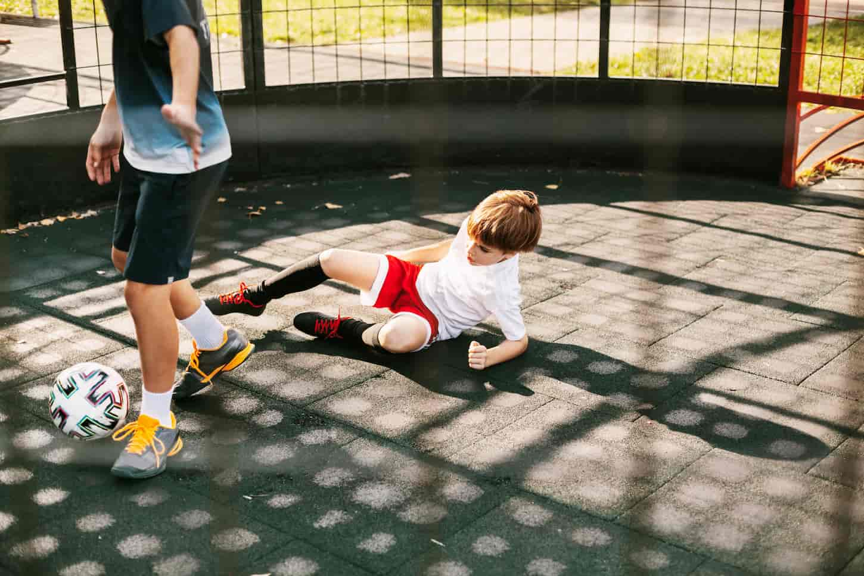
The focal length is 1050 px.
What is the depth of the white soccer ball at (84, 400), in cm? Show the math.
Edges: (48, 400), (129, 400)
Real span ~ 28.4 cm
Apparent span = 129 - 48 = 81 px
Distance from the camera = focal length * real span / apparent span = 1050 * 28.4 / 81 = 368.1 cm
